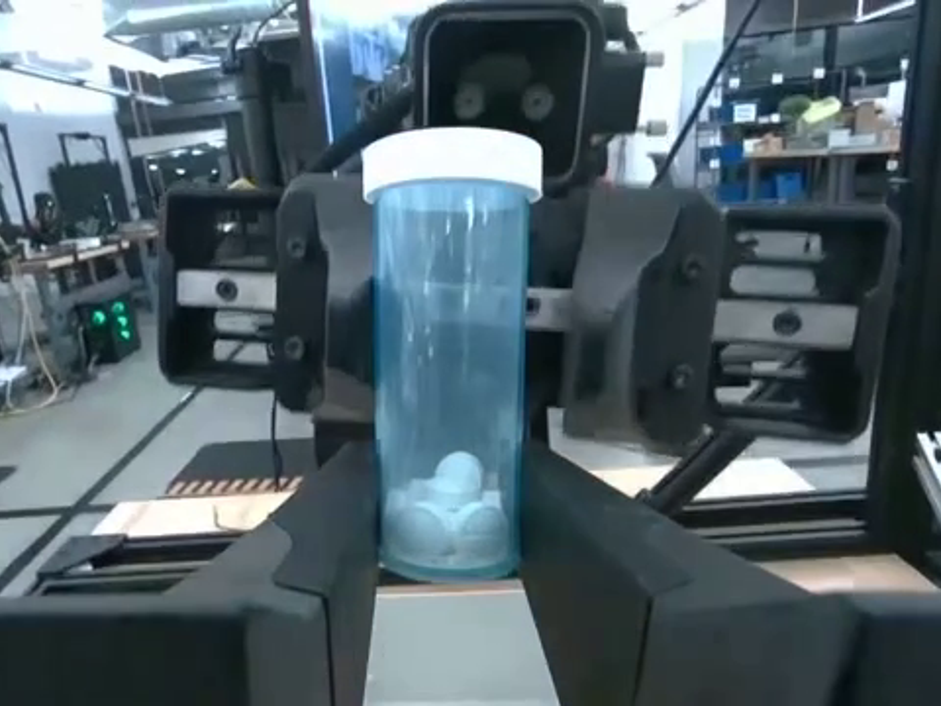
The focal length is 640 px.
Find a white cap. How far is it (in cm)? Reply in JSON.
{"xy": [438, 153], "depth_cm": 8.8}
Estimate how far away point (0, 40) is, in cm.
484.8
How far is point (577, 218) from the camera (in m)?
0.164
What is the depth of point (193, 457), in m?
2.999
